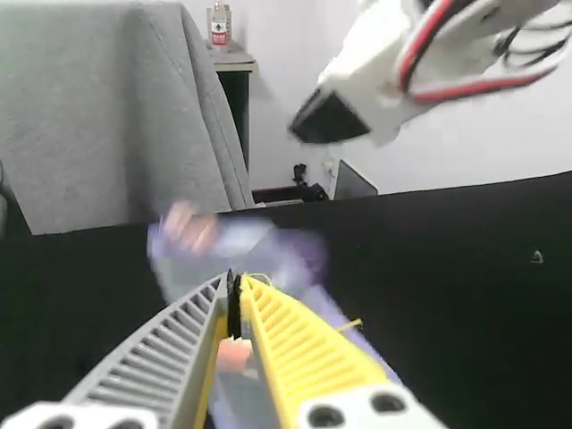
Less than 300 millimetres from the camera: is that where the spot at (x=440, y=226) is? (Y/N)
N.
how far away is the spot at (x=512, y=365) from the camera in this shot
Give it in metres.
0.337 metres.
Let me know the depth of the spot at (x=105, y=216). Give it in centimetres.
53.0 centimetres.
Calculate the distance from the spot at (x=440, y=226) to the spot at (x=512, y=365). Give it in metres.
0.216 metres.
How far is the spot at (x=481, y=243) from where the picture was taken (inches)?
19.5 inches.
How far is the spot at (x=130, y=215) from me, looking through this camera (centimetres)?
55.3 centimetres.
